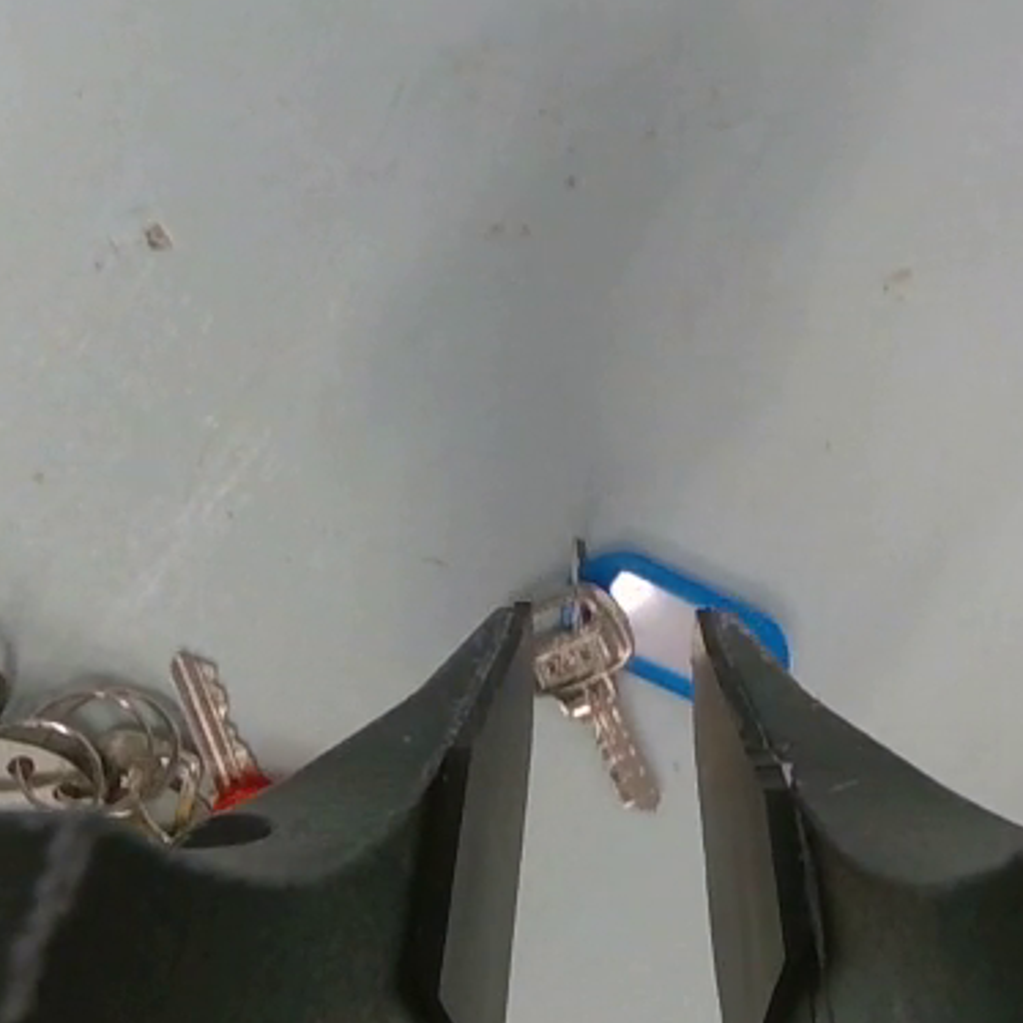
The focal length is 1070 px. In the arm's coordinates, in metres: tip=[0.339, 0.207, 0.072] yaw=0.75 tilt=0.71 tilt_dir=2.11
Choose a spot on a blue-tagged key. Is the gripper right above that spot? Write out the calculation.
Blue-tagged key: pixel (657, 597)
Going straight down, the gripper lands at: (563, 540)
Gap right in the picture ≈ 0.018 m
Gap up in the picture ≈ -0.013 m
Picture right, in the arm's axes = (cos(yaw), sin(yaw)) = (cos(0.75), sin(0.75)) = (0.732, 0.682)
Picture up, in the arm's axes = (-sin(yaw), cos(yaw)) = (-0.682, 0.732)
Move = gap right · picture right + gap up · picture up = 0.018 · (0.732, 0.682) + (-0.013) · (-0.682, 0.732) = (0.022, 0.003) m
Goal = tip + move = (0.339, 0.207) + (0.022, 0.003) = (0.361, 0.210) m
Distance to move = √(0.022² + 0.003²) = 0.022 m
Lined up (within 0.02 m)? 0.022 ≥ 0.02, so no
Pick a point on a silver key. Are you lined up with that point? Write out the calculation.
Silver key: pixel (581, 655)
Going straight down, the gripper lands at: (563, 540)
Gap right in the picture ≈ 0.004 m
Gap up in the picture ≈ -0.024 m
Picture right, in the arm's axes = (cos(yaw), sin(yaw)) = (cos(0.75), sin(0.75)) = (0.732, 0.682)
Picture up, in the arm's axes = (-sin(yaw), cos(yaw)) = (-0.682, 0.732)
Move = gap right · picture right + gap up · picture up = 0.004 · (0.732, 0.682) + (-0.024) · (-0.682, 0.732) = (0.019, -0.015) m
Goal = tip + move = (0.339, 0.207) + (0.019, -0.015) = (0.358, 0.192) m
Distance to move = √(0.019² + (-0.015)²) = 0.024 m
Lined up (within 0.02 m)? 0.024 ≥ 0.02, so no
